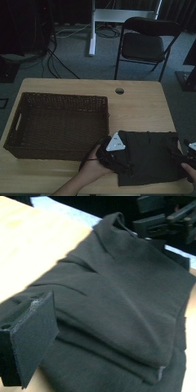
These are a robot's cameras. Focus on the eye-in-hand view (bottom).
Q: Which is nearer in depth, the cloth at pixel (120, 298) or the point at (63, 242)?
A: the cloth at pixel (120, 298)
Q: The point at (91, 275) — depth?
A: 257 mm
Q: quick q: the point at (155, 278) farther from cam than the point at (72, 352)?
A: yes
Q: Find which of the point at (34, 285) and the point at (74, 337) lies farther from the camera.
A: the point at (34, 285)
Q: What's the distance to the point at (40, 307) from the camera position?
A: 83 mm
Q: Can you measure the cloth at pixel (120, 298) to the point at (72, 352)?
A: 91 mm
